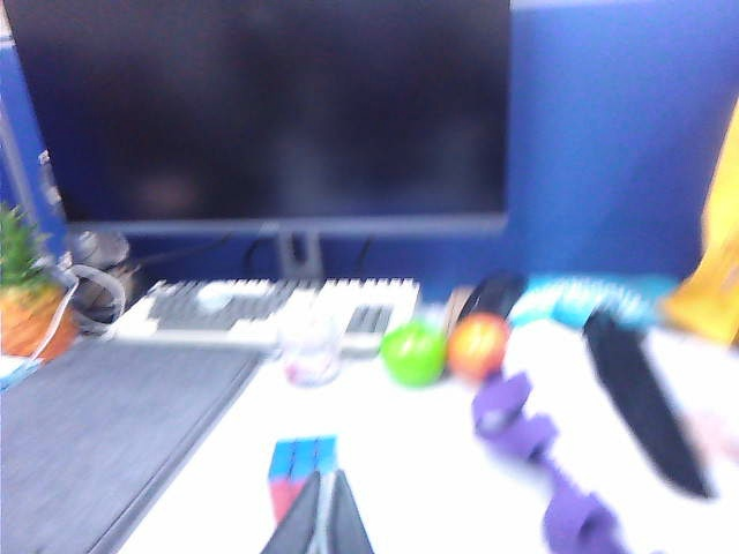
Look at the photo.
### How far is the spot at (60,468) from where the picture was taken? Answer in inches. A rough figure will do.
Depth: 20 in.

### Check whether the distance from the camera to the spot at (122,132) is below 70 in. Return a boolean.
true

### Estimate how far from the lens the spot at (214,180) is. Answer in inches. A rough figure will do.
The spot at (214,180) sits about 27 in away.

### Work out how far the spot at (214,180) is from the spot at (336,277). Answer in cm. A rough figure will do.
Straight line: 26 cm.

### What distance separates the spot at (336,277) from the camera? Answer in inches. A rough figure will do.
34 in or so.

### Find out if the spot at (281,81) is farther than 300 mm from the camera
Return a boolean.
true

